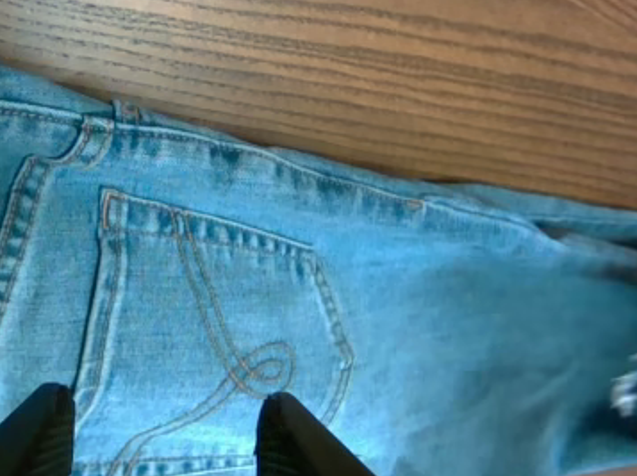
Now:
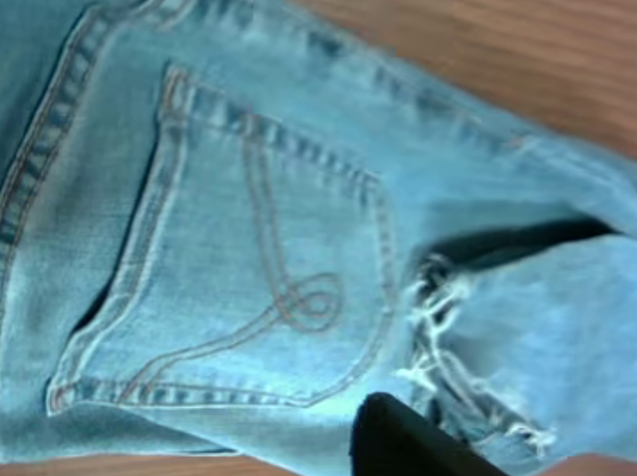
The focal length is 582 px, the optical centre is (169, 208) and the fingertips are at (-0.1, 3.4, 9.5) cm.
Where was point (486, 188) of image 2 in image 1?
[407, 242]
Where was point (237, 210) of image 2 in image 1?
[180, 300]
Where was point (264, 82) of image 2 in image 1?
[183, 191]
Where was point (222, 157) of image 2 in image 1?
[160, 258]
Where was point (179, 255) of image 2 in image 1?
[133, 347]
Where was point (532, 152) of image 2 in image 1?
[434, 209]
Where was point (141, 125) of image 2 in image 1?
[85, 243]
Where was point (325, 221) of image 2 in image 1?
[266, 296]
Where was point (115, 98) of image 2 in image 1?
[59, 225]
